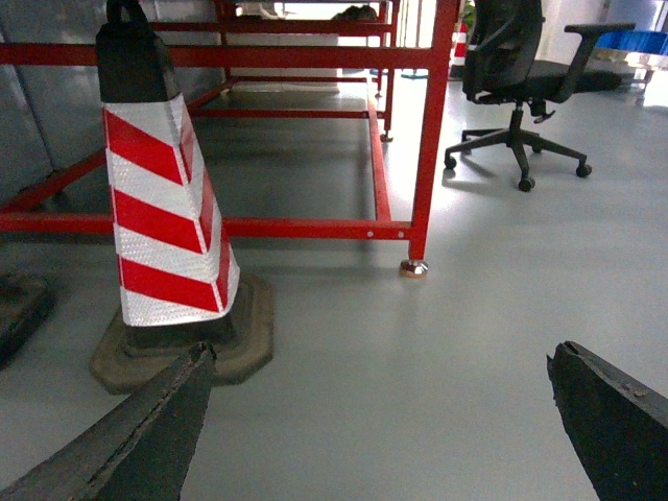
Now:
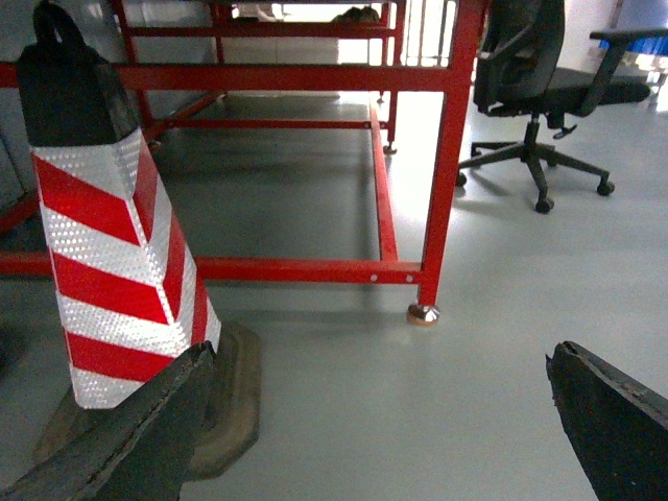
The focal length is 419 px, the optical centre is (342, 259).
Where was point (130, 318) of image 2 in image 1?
[173, 247]
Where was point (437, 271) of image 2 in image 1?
[425, 228]
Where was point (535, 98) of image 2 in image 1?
[517, 86]
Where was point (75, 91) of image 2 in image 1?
[139, 59]
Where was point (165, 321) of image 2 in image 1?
[200, 251]
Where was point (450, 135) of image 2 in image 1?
[433, 108]
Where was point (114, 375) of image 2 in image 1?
[157, 297]
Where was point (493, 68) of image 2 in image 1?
[479, 58]
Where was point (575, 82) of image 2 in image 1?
[552, 72]
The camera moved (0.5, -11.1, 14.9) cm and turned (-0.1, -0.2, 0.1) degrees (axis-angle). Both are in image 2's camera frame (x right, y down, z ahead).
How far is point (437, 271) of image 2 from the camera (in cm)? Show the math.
Match in image 1: (425, 228)
Lens distortion: small
Corrected for the turn = (425, 228) rotated by (0.1, 0.2, -0.1) degrees = (426, 227)
Parallax in y = 227 - 271 = -44 px
Pixels from centre = 227 - 259 = -32 px
Depth = (focal length * move down - pixels from centre * move ahead) / parallax = (419 * (-11.1) - (-32) * 14.9) / (-44) = (-4650.9 - (-476.8)) / (-44) = -4174.1 / (-44) = 94.9 cm
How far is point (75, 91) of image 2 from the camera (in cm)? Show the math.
Match in image 1: (139, 59)
Lens distortion: small
Corrected for the turn = (139, 59) rotated by (0.1, 0.2, -0.1) degrees = (140, 59)
Parallax in x = 140 - 75 = 65 px
Pixels from centre = 140 - 342 = -202 px
Depth = (focal length * move right - pixels from centre * move ahead) / parallax = (419 * 0.5 - (-202) * 14.9) / 65 = (209.5 - (-3009.8)) / 65 = 3219.3 / 65 = 49.5 cm
